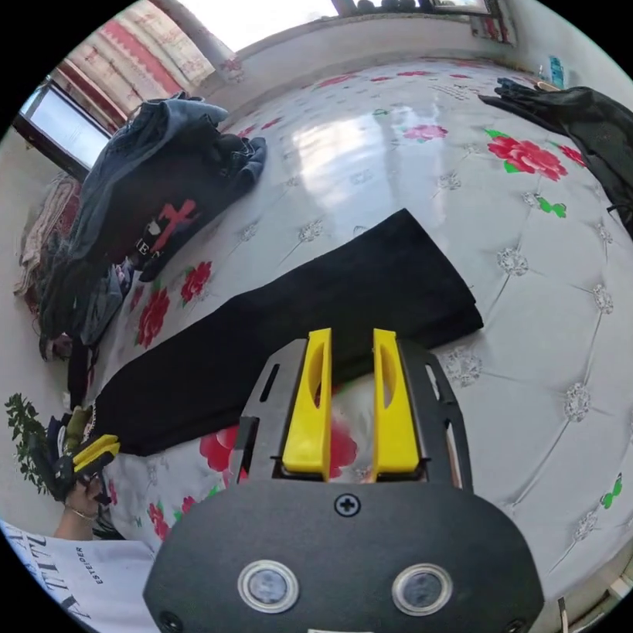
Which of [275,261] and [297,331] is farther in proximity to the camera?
[275,261]

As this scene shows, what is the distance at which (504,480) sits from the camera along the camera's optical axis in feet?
0.35

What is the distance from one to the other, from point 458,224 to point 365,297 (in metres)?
0.15

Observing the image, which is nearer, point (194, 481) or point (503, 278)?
point (503, 278)

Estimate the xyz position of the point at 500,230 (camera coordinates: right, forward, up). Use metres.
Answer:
(0.219, 0.194, 0.111)

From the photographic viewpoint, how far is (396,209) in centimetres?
26.6

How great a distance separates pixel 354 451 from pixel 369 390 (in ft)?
0.20

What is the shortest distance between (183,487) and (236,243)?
0.44 metres

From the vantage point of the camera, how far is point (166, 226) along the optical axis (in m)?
0.44

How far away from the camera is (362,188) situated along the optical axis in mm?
308

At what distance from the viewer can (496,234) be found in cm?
19.5

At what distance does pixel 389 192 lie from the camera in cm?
28.4

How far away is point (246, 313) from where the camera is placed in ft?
0.99

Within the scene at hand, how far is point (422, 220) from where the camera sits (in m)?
0.24

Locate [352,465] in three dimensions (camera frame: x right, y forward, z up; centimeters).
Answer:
(3.2, 17.3, -14.1)

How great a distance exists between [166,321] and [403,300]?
0.46m

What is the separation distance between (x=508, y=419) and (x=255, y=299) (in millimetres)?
330

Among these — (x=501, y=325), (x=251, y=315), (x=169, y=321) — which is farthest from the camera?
(x=169, y=321)

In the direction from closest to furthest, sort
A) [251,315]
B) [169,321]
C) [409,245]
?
[409,245] → [251,315] → [169,321]

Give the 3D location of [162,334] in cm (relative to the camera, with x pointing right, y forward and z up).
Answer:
(-33.4, 40.5, -3.1)

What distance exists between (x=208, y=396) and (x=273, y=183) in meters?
0.43

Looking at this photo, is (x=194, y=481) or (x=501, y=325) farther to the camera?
(x=194, y=481)

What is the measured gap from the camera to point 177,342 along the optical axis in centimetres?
36.0
